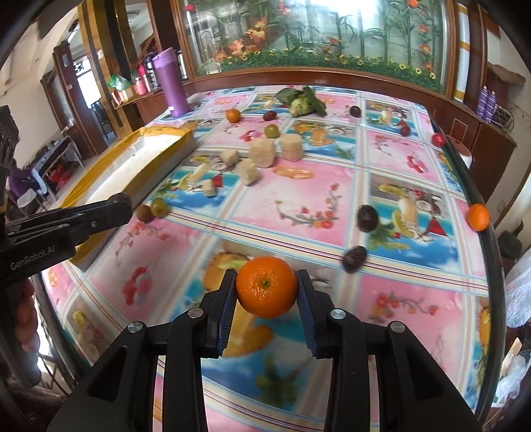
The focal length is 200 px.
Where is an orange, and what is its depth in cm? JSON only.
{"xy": [266, 282], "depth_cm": 10.0}
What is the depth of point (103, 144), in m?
2.73
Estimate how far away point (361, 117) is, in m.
0.36
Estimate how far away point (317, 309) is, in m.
0.08
